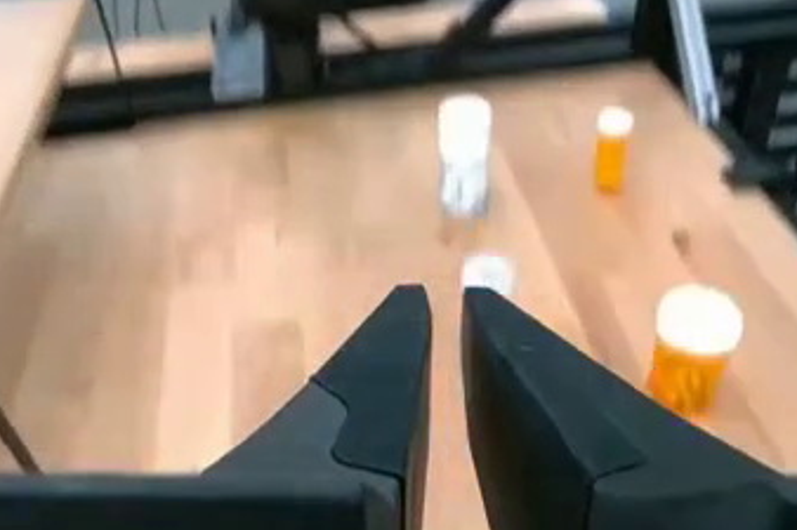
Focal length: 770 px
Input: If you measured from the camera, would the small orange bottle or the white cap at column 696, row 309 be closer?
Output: The white cap.
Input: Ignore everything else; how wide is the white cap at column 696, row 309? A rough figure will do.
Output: 5 centimetres.
